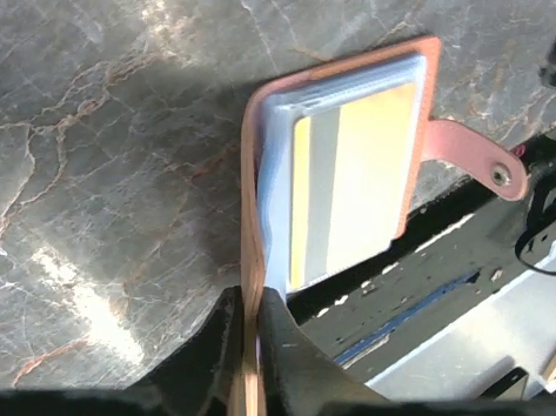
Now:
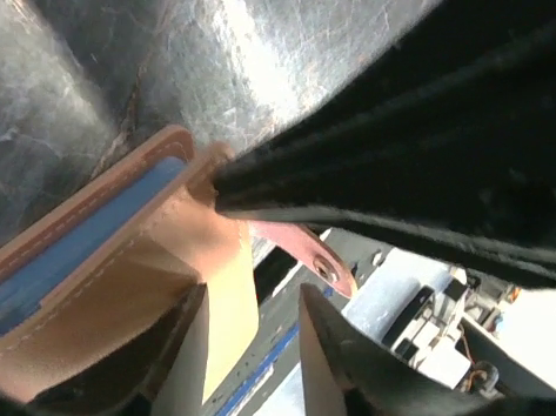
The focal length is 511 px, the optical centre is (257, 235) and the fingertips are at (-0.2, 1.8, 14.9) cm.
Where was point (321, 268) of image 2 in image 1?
[498, 172]
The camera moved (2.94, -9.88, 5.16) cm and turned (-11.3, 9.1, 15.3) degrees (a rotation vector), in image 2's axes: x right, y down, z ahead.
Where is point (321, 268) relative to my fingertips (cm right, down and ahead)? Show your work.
In image 1: (498, 172)
Lens distortion: small
Without the rotation = (498, 172) rotated by (11.3, -9.1, -15.3) degrees = (378, 22)
Parallax in y = 22 − 268 = -246 px
Pixels from centre = 22 − 235 = -213 px
Depth = (focal length × move down − pixels from centre × move ahead) ÷ parallax = (511 × (-9.88) − (-213) × 5.16) ÷ (-246) = (-5048.68 − (-1099.08)) ÷ (-246) = -3949.6 ÷ (-246) = 16.1 cm
Right of the camera = (x − centre x) × depth ÷ focal length = (321 − 257) × 16.1 ÷ 511 = 2.0 cm
Down from the camera = (y − centre y) × depth ÷ focal length = (268 − 235) × 16.1 ÷ 511 = 1.0 cm
From the fingertips = (right, down, depth) − fingertips = (2.0, 1.0, 16.1) − (-0.2, 1.8, 14.9) = (2.2, -0.8, 1.2) cm
Is that point where the fingertips would close? maybe
